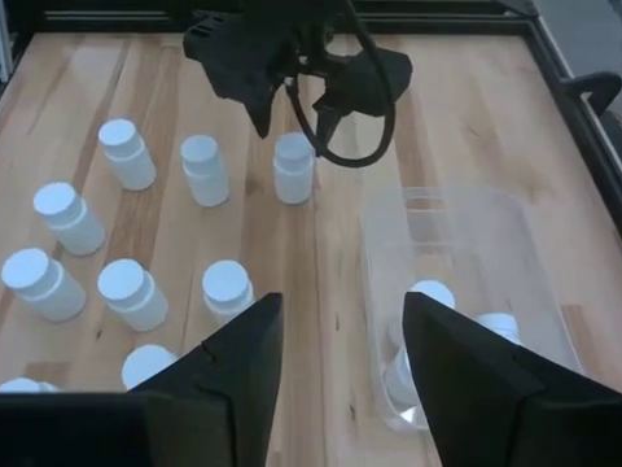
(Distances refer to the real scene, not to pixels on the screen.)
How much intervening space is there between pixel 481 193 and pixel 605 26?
235.9 centimetres

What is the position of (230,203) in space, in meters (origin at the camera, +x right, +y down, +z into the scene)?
(-0.088, -0.033, 0.454)

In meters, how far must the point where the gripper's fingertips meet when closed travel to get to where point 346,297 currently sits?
0.295

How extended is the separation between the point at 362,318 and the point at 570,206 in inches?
10.79

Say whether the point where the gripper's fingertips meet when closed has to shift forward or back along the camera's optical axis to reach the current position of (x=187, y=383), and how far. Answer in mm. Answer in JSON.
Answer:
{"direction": "back", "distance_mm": 49}

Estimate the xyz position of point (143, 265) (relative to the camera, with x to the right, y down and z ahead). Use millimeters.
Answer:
(-165, 31, 411)

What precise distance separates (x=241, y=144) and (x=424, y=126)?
0.744 ft

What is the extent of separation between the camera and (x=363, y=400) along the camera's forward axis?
35.2 centimetres

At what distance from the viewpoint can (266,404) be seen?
0.082 m

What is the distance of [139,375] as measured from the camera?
0.943 ft

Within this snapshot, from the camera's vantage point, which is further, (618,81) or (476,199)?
(618,81)

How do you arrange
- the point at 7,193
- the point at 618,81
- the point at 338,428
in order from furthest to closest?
the point at 618,81 > the point at 7,193 > the point at 338,428

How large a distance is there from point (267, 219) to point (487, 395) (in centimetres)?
38.8

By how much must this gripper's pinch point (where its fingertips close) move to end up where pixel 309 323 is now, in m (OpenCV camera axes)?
(-0.011, 0.063, 0.276)

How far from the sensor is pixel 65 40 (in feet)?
1.962

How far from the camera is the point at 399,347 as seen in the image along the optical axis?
0.374m

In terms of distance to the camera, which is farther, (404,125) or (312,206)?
(404,125)

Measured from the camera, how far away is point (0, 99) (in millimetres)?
530

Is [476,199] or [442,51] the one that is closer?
[476,199]

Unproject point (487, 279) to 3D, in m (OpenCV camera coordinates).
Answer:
(0.174, 0.045, 0.415)

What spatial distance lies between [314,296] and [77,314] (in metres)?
0.219

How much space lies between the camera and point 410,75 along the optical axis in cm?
31.9

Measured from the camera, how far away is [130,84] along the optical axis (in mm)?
552

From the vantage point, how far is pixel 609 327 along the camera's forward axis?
0.393 metres

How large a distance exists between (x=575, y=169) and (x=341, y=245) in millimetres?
301

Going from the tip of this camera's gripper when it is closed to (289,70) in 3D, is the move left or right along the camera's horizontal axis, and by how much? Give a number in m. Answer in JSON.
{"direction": "left", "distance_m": 0.024}

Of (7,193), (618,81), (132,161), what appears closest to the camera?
(132,161)
